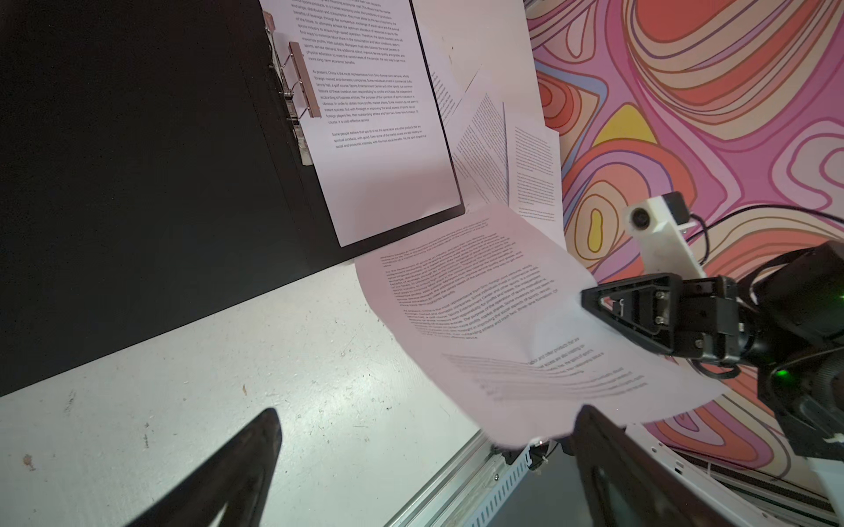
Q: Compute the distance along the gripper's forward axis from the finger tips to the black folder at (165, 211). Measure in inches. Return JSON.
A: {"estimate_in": 6.8}
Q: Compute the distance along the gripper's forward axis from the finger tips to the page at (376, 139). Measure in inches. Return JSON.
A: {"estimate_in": 13.2}
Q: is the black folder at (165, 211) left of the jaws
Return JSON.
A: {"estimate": true}
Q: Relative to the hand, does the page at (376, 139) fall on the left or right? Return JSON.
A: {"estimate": "left"}
